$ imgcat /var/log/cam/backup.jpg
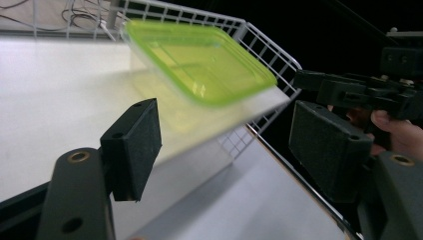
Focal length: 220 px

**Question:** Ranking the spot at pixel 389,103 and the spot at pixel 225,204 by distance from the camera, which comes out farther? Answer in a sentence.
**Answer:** As for the spot at pixel 389,103 and the spot at pixel 225,204, the farther away is the spot at pixel 225,204.

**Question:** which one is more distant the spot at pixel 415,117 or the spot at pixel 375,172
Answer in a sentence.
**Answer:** As for the spot at pixel 415,117 and the spot at pixel 375,172, the farther away is the spot at pixel 415,117.

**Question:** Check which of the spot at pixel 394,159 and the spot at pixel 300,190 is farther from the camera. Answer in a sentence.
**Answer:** When the spot at pixel 394,159 and the spot at pixel 300,190 are compared by camera distance, the farther is the spot at pixel 300,190.

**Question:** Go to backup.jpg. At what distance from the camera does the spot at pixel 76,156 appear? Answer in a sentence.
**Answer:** Seen from the camera, the spot at pixel 76,156 lies at a depth of 7.0 cm.

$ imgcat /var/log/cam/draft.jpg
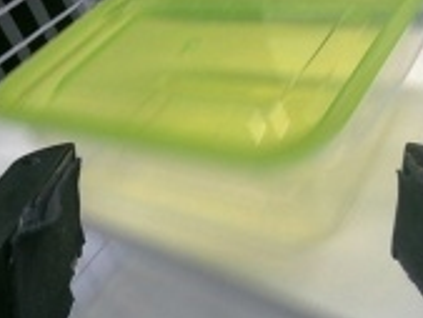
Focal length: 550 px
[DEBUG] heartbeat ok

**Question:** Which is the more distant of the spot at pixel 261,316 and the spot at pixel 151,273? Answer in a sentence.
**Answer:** Depth comparison of the spot at pixel 261,316 and the spot at pixel 151,273: the farther is the spot at pixel 151,273.

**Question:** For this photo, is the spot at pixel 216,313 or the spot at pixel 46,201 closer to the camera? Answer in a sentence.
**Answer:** Comparing how far the spot at pixel 216,313 and the spot at pixel 46,201 are from the camera, the nearer is the spot at pixel 46,201.

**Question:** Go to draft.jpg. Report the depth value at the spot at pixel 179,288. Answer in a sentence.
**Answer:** The estimated depth of the spot at pixel 179,288 from the camera is 41.7 cm.

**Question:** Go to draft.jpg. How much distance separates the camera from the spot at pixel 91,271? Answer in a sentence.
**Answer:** From where the picture was taken, the spot at pixel 91,271 is about 45.9 cm away.

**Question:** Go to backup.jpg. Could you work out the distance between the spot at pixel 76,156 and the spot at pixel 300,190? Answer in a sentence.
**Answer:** The real-world distance between the spot at pixel 76,156 and the spot at pixel 300,190 is approximately 57.7 cm.

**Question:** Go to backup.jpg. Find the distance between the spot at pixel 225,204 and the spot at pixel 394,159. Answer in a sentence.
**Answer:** Between the spot at pixel 225,204 and the spot at pixel 394,159, the distance is 37.3 cm.

